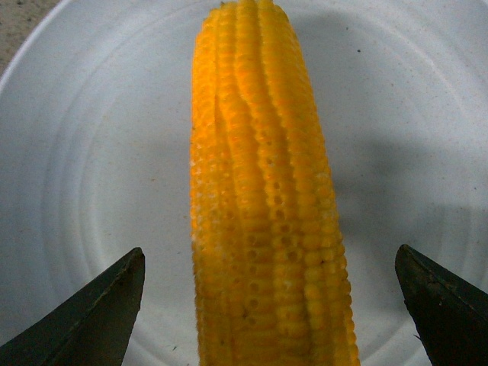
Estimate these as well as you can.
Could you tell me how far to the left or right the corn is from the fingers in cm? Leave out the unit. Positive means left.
0.3
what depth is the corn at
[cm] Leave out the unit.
8.0
